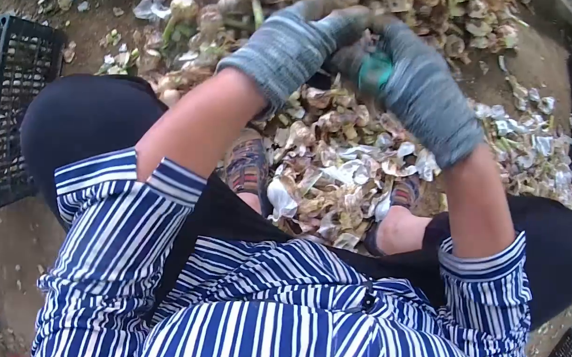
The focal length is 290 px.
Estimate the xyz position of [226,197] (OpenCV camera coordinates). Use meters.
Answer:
(-0.068, 0.021, 0.328)

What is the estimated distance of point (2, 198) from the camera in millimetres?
397

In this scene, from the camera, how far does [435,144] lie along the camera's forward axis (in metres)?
0.194

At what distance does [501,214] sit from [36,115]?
1.320 ft

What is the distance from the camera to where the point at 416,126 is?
197mm

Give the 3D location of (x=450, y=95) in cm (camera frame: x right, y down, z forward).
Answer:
(12.3, -6.5, 18.4)

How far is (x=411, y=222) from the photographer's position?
0.489 metres

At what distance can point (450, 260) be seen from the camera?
239 millimetres

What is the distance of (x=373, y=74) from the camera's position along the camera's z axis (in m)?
0.201

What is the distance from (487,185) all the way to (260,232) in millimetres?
246

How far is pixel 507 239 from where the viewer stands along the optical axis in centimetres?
19.3

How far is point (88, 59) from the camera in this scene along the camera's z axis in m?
0.554

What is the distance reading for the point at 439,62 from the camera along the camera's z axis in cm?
18.8

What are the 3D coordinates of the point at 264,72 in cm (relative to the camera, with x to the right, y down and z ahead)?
(-1.2, -7.2, 18.6)
